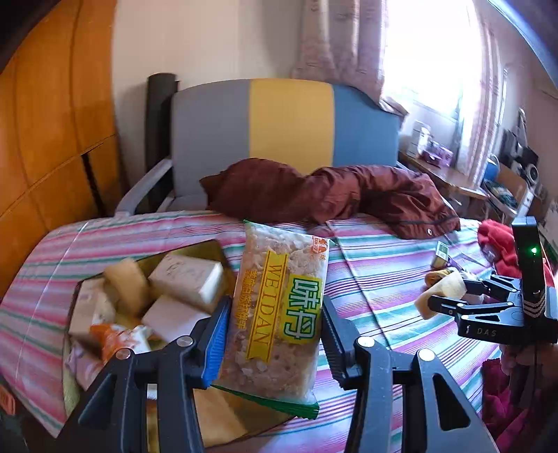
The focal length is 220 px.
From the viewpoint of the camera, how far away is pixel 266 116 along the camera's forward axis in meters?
0.82

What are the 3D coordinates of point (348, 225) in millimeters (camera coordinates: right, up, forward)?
(167, 41, 460)

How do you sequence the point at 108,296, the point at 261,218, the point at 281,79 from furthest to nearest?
the point at 281,79, the point at 261,218, the point at 108,296

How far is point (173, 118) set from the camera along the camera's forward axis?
803 millimetres

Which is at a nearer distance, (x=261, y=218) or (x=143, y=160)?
(x=261, y=218)

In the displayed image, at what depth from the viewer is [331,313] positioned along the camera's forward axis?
9.9cm

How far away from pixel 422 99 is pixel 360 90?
680 mm

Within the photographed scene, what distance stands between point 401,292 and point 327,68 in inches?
42.47

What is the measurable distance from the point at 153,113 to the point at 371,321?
1.21 metres

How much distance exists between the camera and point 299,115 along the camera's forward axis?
825 millimetres

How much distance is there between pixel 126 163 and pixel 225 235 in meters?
1.24

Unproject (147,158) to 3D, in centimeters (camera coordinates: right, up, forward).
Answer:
(-67.1, 45.2, 93.2)

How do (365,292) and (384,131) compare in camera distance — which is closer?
(365,292)

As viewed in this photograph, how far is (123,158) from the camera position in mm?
1081

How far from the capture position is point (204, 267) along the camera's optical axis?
0.891ft

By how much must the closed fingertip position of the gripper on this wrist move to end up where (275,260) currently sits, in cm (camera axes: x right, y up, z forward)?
(0.1, 2.5, -1.4)

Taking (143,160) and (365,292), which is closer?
(365,292)

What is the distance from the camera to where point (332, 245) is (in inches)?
15.81

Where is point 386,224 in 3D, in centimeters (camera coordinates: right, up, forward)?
(27.4, 4.5, 47.3)

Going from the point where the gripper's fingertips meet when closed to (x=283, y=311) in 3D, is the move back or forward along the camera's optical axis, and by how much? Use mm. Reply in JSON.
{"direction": "back", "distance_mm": 28}

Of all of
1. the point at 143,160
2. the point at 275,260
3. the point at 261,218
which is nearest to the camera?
the point at 275,260

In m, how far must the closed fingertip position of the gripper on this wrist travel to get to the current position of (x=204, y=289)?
0.15

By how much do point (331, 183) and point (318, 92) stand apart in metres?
0.70

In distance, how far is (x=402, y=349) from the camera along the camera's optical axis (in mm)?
235

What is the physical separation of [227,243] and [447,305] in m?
0.37

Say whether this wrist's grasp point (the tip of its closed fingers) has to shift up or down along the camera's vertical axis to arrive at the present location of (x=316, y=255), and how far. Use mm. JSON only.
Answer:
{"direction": "up", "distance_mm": 28}

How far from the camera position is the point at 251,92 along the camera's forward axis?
77.9cm
